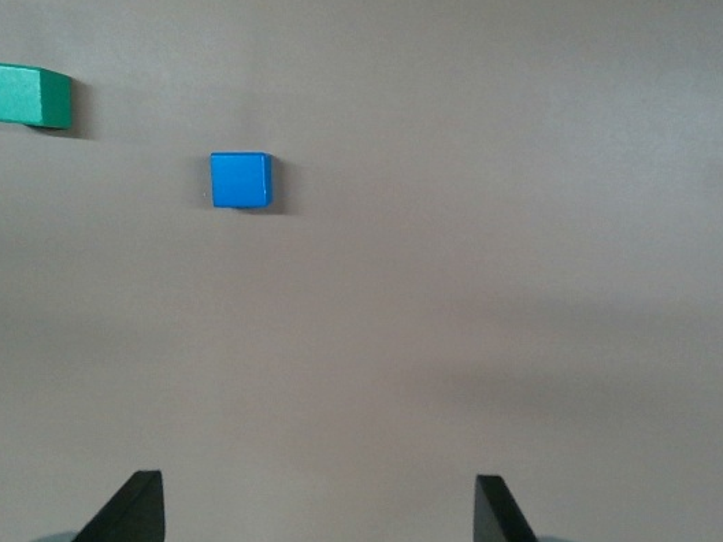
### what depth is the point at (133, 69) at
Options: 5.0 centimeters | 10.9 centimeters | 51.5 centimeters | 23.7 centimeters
51.5 centimeters

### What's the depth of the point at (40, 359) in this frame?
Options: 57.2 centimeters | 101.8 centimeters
57.2 centimeters

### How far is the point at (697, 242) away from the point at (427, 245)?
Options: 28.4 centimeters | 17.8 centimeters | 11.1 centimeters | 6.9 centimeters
28.4 centimeters

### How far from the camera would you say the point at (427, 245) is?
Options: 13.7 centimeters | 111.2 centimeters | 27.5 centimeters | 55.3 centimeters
55.3 centimeters

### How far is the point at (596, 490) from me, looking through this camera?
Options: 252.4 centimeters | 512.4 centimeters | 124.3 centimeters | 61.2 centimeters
61.2 centimeters

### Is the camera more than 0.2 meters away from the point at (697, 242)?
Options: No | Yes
Yes

